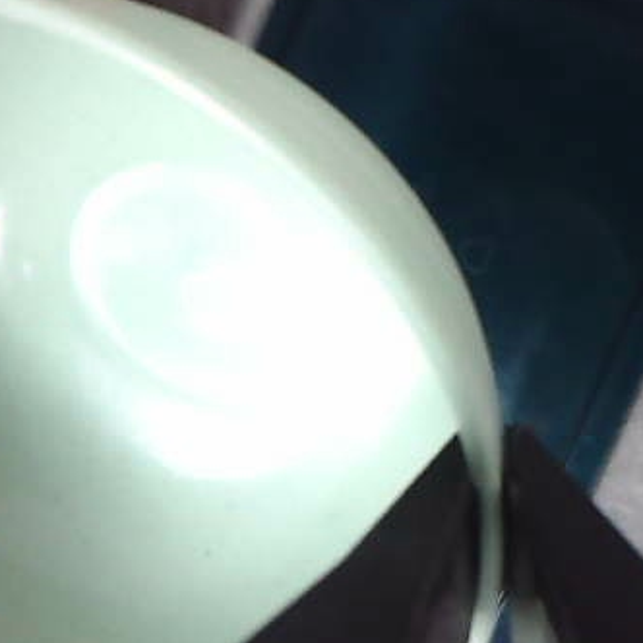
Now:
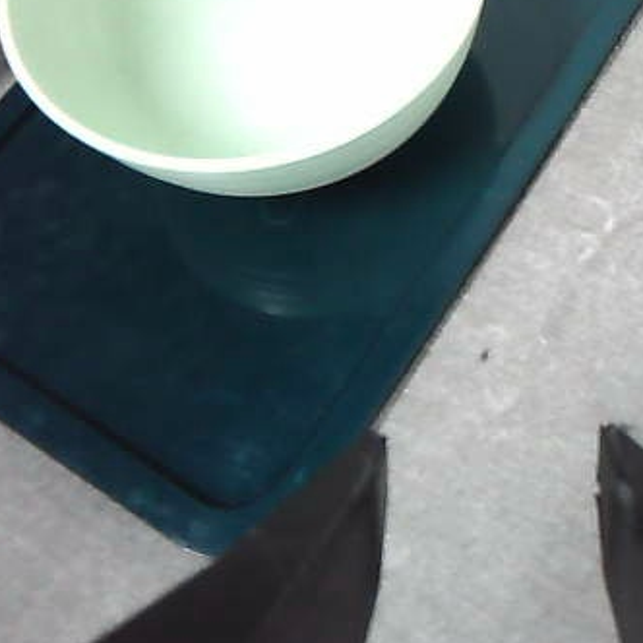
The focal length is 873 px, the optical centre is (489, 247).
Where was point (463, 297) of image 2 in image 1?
hidden
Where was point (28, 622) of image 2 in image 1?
out of view
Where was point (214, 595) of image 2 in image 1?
on the gripper
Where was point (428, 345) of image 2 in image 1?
hidden
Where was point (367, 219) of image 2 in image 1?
hidden
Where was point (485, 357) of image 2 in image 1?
hidden
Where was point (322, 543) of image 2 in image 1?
on the gripper
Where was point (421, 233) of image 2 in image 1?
hidden
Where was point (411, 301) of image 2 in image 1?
hidden
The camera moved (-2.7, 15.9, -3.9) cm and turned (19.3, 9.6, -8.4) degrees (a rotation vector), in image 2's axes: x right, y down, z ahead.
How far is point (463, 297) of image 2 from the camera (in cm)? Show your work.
Same point in image 1: hidden, so can't triangulate
Estimated depth ≈ 26.5 cm
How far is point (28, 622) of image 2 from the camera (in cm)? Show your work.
Same point in image 1: out of view, so can't triangulate
Estimated depth ≈ 23.4 cm
